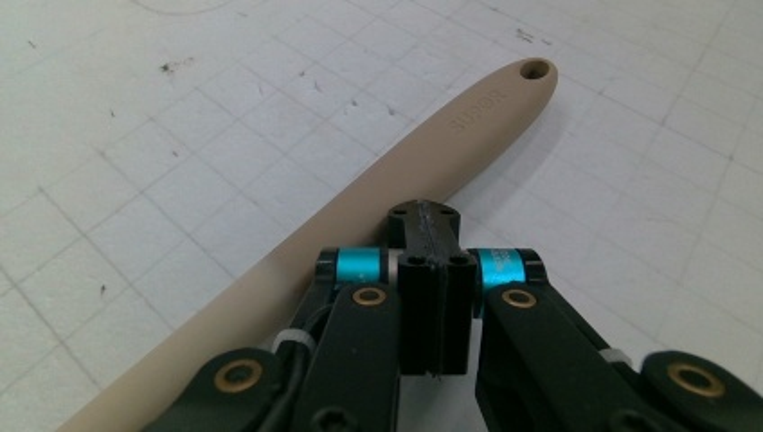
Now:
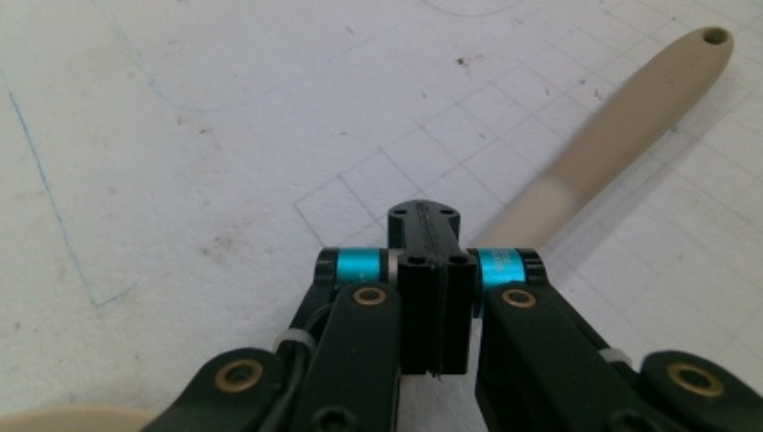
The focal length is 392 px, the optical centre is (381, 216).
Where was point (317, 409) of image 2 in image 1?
on the gripper
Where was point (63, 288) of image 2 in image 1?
out of view
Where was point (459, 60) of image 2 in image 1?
[164, 66]
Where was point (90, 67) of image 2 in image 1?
out of view
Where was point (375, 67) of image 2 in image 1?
[56, 87]
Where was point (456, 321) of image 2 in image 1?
on the gripper
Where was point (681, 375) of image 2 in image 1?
on the gripper
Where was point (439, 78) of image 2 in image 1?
[136, 91]
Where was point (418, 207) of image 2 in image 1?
on the gripper
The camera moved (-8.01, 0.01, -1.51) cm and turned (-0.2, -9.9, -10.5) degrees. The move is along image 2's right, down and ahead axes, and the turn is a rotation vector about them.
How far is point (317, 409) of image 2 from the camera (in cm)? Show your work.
Same point in image 1: it moves with the camera, so can't triangulate
Depth by eye ≈ 4.6 cm
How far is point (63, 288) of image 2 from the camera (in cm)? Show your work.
Same point in image 1: out of view, so can't triangulate
Depth by eye ≈ 12.9 cm
